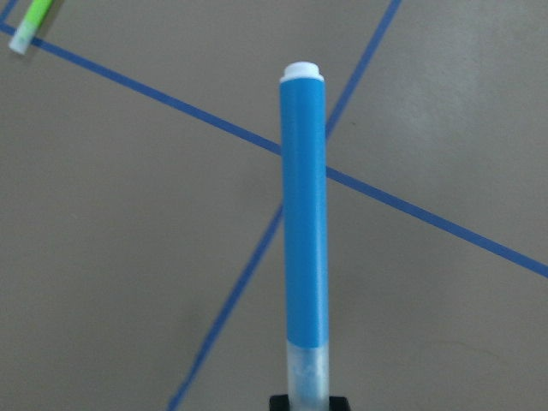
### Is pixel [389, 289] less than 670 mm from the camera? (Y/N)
Y

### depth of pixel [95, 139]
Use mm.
About 413 mm

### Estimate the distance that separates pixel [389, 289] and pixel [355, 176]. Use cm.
About 11.3 cm

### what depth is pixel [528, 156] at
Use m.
About 0.382 m

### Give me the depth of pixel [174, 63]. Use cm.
About 42.2 cm

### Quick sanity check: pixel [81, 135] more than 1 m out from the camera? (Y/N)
N

